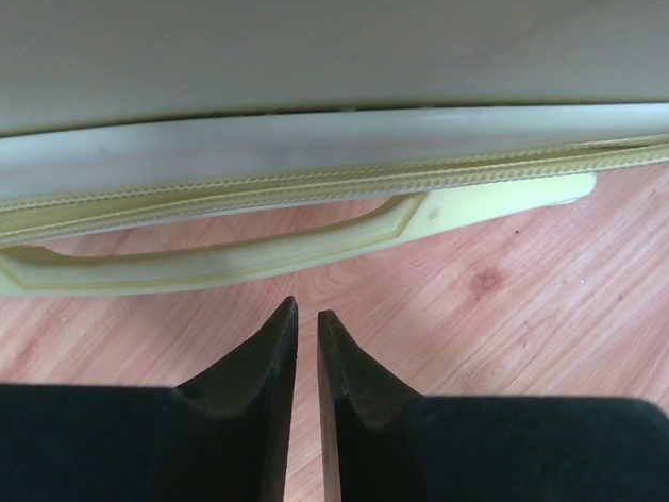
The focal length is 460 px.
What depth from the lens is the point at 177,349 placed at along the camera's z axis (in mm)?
213

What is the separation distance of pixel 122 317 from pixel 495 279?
0.174 m

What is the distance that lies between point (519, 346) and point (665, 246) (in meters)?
0.079

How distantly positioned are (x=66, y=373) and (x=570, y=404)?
0.769ft

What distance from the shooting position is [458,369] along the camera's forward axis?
0.720ft

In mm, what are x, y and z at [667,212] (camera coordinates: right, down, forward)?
(149, -17, 214)

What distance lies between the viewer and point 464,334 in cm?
21.7

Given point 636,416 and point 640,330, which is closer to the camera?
point 636,416

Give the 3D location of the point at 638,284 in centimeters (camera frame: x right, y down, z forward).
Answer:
(13.9, 1.5, 21.7)

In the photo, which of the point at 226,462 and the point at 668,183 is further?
the point at 668,183

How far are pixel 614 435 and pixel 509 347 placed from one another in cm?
19.7

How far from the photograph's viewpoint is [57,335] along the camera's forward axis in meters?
0.209

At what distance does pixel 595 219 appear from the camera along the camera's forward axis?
213mm

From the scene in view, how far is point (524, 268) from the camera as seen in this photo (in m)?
0.214

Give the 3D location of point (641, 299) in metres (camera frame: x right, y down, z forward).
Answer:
(0.141, 0.022, 0.218)

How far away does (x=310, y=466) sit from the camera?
22.3 cm

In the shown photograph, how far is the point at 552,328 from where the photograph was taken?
0.219m

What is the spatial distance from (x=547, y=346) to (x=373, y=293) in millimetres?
86

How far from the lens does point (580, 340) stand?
22.0cm

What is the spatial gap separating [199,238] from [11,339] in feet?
0.344
